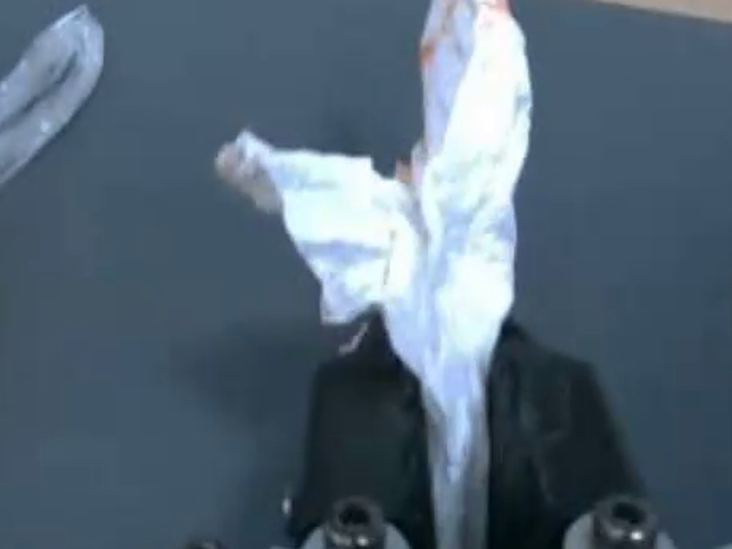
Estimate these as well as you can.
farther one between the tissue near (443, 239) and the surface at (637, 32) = The surface at (637, 32).
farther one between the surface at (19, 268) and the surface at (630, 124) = The surface at (630, 124).
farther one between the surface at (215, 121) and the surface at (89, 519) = The surface at (215, 121).
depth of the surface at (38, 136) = 159 mm.
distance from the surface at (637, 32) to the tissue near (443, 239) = 108 mm.
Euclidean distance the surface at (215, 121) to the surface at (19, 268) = 47 mm.
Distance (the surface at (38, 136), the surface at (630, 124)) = 129 mm.
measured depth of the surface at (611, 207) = 163 mm.
